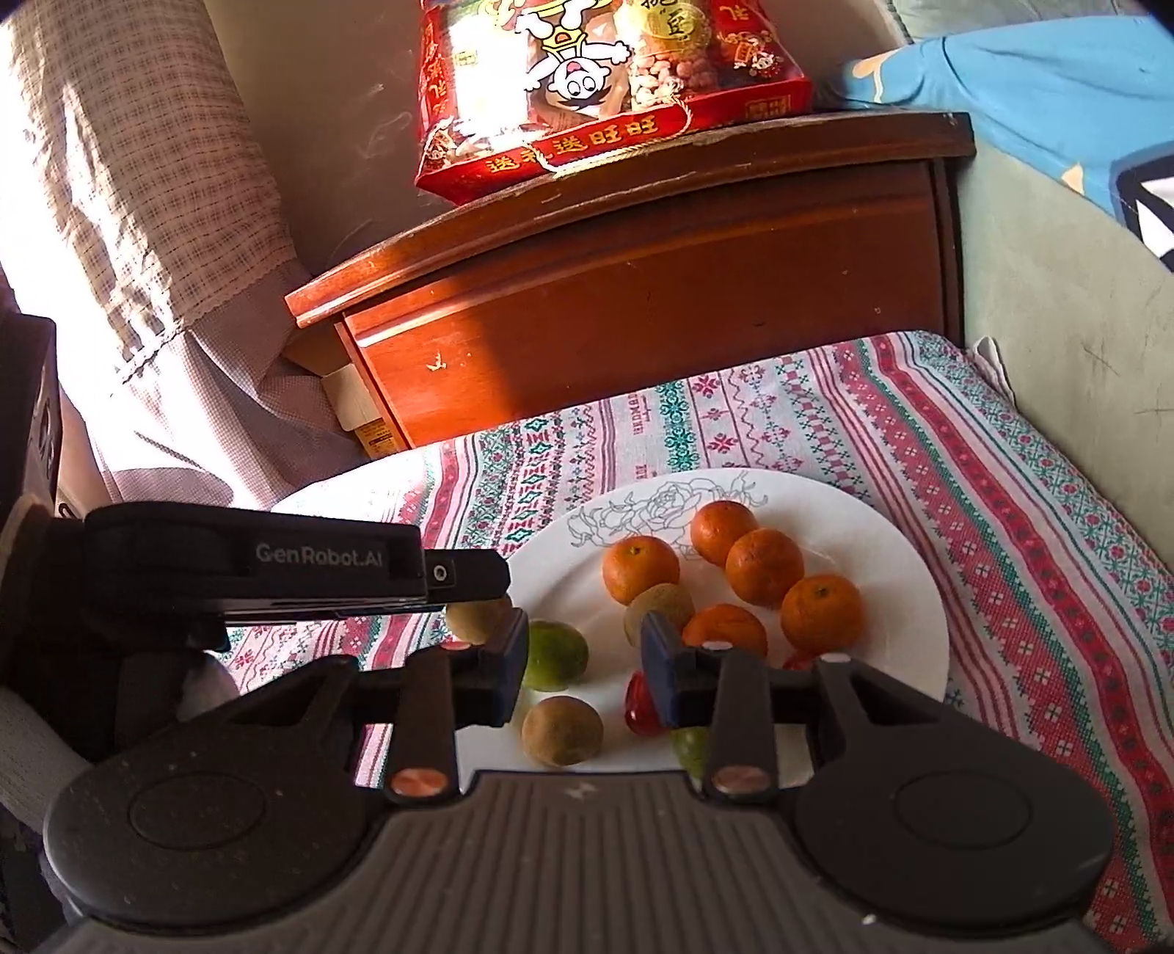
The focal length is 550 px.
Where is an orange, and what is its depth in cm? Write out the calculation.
Position in the image: (764, 564)
Edges: (739, 596), (786, 536)
Apparent span = √((786 − 739)² + (596 − 536)²) = 76 px
Actual span ≈ 3.0 cm
Distance = focal length × actual span ÷ apparent span = 550 × 3.0 ÷ 76 = 21.7 cm
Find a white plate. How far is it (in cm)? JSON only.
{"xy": [841, 534], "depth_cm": 22.0}
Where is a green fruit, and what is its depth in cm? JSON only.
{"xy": [556, 660], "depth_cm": 20.0}
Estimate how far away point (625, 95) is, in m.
0.41
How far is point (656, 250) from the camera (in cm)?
31.9
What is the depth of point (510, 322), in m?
0.36
